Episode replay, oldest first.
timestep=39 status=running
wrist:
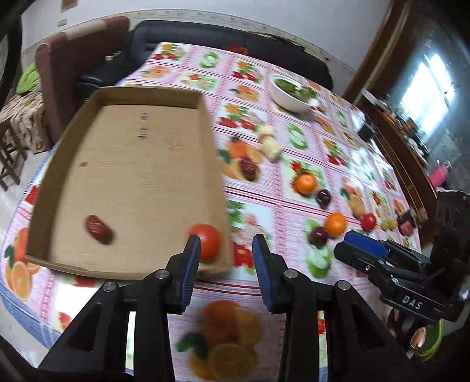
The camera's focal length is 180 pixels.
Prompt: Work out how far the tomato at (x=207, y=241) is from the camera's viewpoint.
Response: Roughly 158 mm

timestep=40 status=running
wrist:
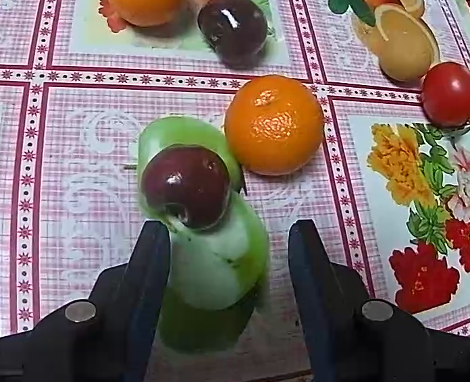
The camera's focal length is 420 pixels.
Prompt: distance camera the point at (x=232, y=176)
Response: Roughly 159 mm

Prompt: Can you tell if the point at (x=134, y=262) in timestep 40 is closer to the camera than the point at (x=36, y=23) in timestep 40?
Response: Yep

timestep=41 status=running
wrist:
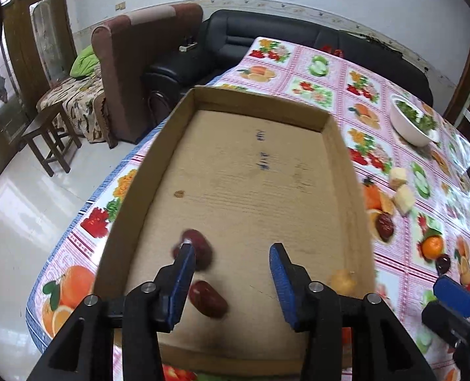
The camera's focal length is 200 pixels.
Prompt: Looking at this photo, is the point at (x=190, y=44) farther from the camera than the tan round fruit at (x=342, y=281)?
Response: Yep

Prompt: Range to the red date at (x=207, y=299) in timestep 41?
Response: Roughly 126 mm

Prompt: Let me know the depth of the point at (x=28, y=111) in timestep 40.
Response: Roughly 142 mm

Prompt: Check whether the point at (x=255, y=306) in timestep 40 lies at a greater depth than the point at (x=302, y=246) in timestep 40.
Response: Yep

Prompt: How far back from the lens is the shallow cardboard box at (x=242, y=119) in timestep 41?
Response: Roughly 278 mm

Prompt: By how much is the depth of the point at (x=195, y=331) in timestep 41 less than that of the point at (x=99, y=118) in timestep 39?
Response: 115 mm

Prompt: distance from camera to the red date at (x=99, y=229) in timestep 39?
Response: Roughly 141 mm

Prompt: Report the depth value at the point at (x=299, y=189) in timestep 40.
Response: Roughly 166 mm

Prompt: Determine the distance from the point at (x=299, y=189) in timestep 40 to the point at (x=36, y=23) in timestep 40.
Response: Roughly 131 mm

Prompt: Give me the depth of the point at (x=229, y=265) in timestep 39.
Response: Roughly 144 mm

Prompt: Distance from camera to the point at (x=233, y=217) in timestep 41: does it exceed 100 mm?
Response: Yep

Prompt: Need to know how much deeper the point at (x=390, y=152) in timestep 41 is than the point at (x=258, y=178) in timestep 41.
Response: Roughly 64 mm

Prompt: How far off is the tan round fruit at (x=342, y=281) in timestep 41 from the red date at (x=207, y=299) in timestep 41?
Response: Roughly 107 mm

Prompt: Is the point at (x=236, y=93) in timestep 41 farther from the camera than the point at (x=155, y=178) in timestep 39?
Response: Yep

